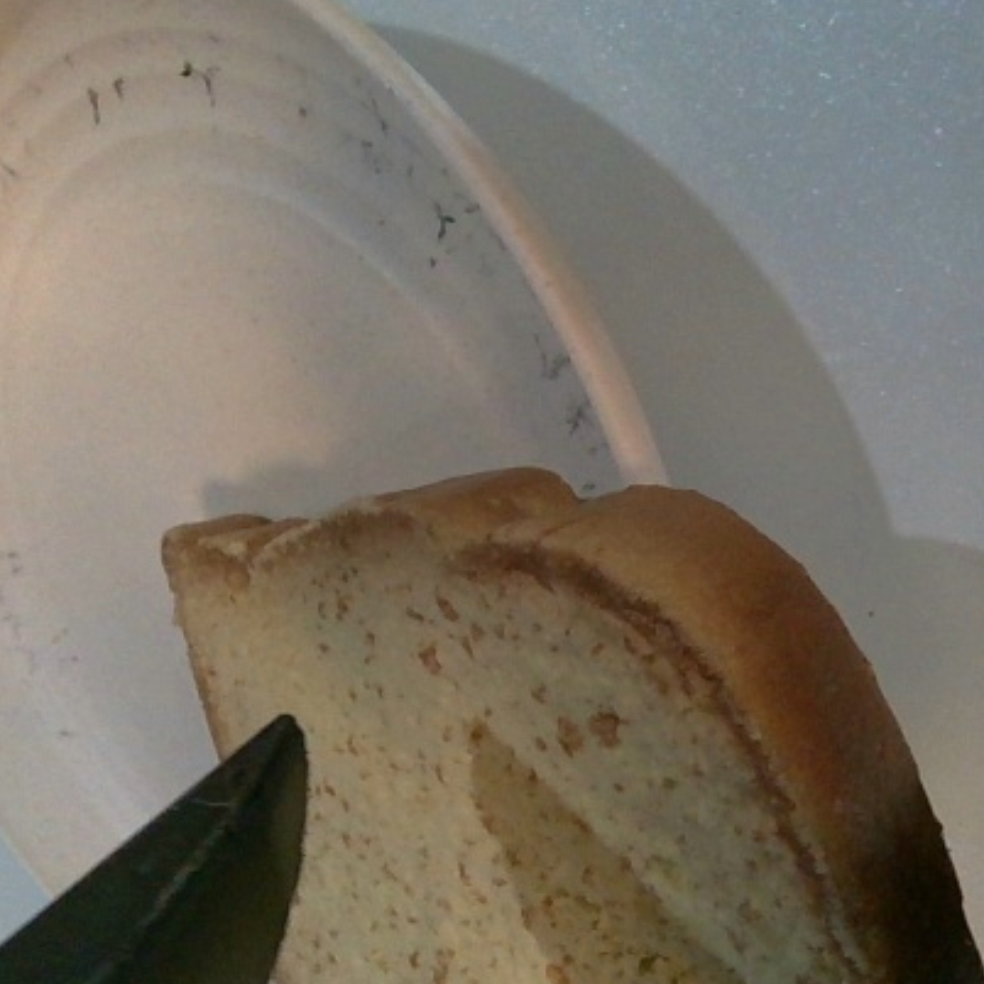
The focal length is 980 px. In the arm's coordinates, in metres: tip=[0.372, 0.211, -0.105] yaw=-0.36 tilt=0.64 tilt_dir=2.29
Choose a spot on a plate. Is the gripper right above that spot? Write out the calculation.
Plate: at (157, 258)
Where the gripper would land: (656, 757)
Error right in the image ≈ -0.122 m
Error up in the image ≈ 0.052 m
Image right, in the arm's axes = (cos(yaw), sin(yaw)) = (cos(-0.36), sin(-0.36)) = (0.936, -0.352)
Image up, in the arm's axes = (-sin(yaw), cos(yaw)) = (0.352, 0.936)
Move = error right · image right + error up · image up = -0.122 · (0.936, -0.352) + 0.052 · (0.352, 0.936) = (-0.096, 0.092) m
Goal = tip + move = (0.372, 0.211) + (-0.096, 0.092) = (0.276, 0.303) m
Length of the move = √((-0.096)² + 0.092²) = 0.133 m
Lined up (within 0.02 m)? 0.133 ≥ 0.02, so no
